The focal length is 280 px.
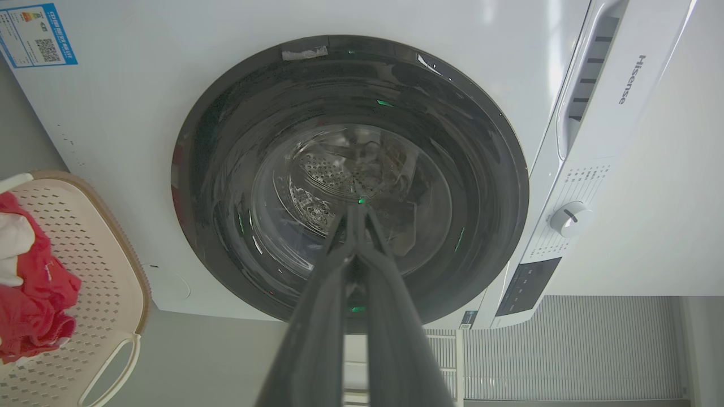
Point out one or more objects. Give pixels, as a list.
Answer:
- basket (107, 271)

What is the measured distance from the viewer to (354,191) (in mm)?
465

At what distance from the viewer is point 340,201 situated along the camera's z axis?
48.3 cm
